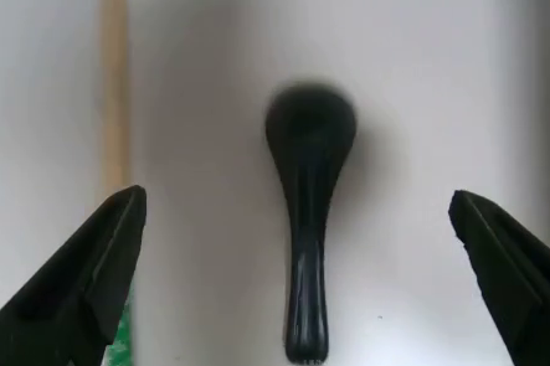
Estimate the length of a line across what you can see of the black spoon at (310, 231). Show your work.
Physical span ≈ 15.0 cm
Edge pixels: (310, 84), (310, 365)
Apparent span = 365 − 84 = 281 px
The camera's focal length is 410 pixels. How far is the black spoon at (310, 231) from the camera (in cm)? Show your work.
Distance from the camera = focal length × physical span ÷ apparent span = 410 × 15.0 ÷ 281 = 21.9 cm
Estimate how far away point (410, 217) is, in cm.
22.5
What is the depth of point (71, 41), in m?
0.220
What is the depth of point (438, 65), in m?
0.224
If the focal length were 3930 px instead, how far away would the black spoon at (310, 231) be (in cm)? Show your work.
Distance from the camera = focal length × physical span ÷ apparent span = 3930 × 15.0 ÷ 281 = 209.8 cm
